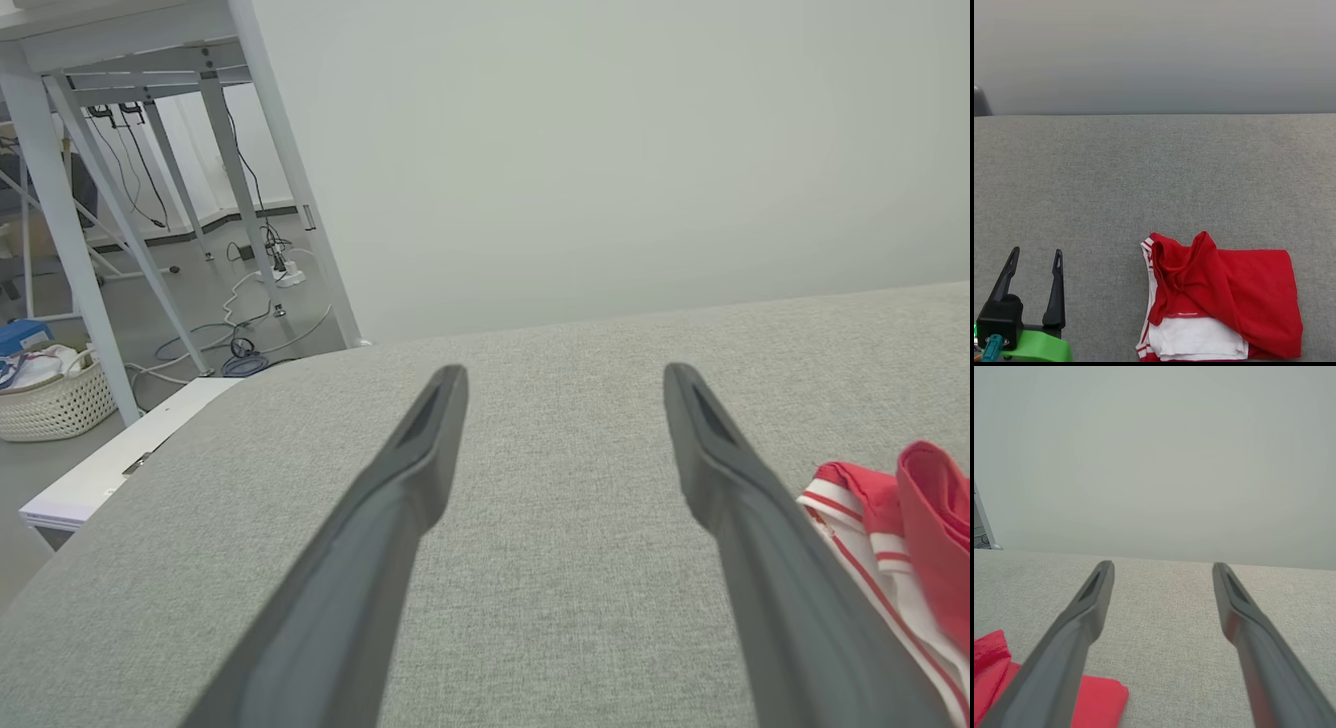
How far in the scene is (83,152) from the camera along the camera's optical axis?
1125 millimetres

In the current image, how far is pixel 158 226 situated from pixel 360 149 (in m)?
2.454

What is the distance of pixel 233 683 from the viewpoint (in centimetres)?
5.3

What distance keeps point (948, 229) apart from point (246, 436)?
0.877m

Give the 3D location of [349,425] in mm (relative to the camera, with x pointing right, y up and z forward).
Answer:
(-101, -45, 384)

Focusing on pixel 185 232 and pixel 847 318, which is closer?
pixel 847 318

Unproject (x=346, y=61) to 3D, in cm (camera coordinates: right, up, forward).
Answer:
(-16.5, 36.0, 58.8)

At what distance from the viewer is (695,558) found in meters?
0.226

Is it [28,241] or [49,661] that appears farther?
[28,241]

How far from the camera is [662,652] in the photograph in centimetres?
19.9

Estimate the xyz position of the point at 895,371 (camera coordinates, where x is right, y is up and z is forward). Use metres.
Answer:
(0.279, -0.006, 0.302)

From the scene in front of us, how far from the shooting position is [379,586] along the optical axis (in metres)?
0.067

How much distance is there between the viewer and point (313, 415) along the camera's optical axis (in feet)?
1.342

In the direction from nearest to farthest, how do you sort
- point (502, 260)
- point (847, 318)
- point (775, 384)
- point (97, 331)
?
point (775, 384) < point (847, 318) < point (502, 260) < point (97, 331)

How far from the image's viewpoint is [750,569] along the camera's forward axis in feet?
0.213

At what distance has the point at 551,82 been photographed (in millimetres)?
566

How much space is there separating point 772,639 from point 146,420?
1.005 m

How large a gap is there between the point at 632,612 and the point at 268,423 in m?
0.320

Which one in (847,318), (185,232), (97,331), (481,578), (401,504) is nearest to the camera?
(401,504)

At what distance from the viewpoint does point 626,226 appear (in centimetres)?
64.7

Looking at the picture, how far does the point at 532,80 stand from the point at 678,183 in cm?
22.4

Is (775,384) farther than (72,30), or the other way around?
(72,30)

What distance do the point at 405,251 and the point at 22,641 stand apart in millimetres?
547
